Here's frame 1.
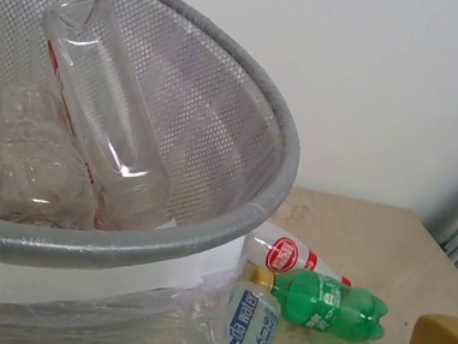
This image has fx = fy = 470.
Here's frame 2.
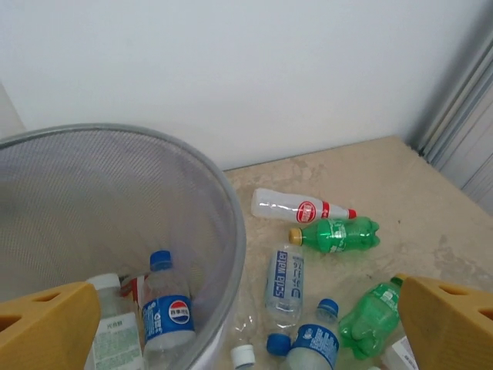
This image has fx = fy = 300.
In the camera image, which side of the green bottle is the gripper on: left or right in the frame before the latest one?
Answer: left
